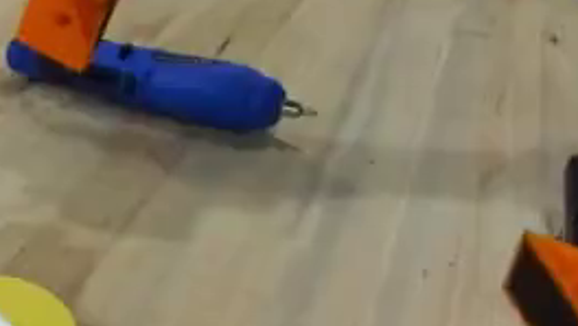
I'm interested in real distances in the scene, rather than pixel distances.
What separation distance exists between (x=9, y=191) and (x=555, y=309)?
357 millimetres

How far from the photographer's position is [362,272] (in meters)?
0.46

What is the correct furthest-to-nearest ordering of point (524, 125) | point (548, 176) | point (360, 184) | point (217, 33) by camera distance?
point (217, 33), point (524, 125), point (548, 176), point (360, 184)

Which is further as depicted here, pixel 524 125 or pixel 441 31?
pixel 441 31

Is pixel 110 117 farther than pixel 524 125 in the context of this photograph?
No

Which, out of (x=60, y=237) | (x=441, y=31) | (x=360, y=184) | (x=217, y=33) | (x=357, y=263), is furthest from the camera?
(x=441, y=31)

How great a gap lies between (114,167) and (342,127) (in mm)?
181

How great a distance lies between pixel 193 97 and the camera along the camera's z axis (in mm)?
549

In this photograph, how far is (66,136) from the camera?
529 millimetres

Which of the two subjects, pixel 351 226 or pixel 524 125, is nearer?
pixel 351 226

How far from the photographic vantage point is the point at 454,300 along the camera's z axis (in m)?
0.46

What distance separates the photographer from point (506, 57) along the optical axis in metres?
0.77

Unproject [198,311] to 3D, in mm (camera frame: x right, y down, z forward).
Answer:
(-47, 77, 408)

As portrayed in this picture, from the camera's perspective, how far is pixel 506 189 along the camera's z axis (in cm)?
57.2

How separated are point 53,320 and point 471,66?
49.3cm

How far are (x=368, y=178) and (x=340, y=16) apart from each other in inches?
11.46

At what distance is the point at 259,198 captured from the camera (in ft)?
1.67

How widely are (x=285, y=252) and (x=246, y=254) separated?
2.4 centimetres

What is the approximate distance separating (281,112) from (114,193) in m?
0.14

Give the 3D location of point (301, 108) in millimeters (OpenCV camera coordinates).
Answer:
(8, -41, 612)

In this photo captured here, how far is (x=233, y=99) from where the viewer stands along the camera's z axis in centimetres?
54.6

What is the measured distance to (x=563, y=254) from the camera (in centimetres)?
19.5

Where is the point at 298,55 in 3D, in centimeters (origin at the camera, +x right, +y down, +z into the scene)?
(0.7, -9.2, 70.5)
